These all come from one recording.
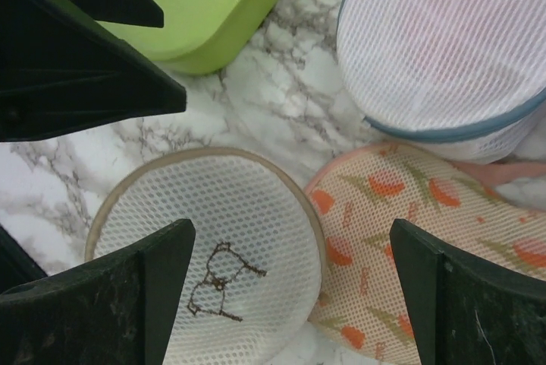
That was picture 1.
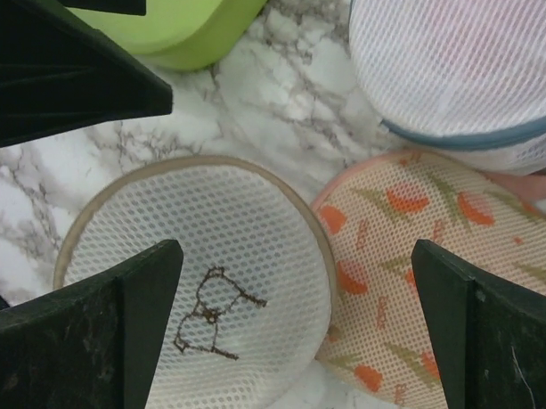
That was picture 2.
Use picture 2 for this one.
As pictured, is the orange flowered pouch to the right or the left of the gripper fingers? right
